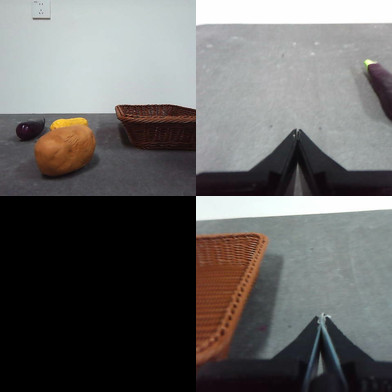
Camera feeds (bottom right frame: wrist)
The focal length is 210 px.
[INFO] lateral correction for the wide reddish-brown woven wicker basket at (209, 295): left
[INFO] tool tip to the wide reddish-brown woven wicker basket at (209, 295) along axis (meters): 0.19
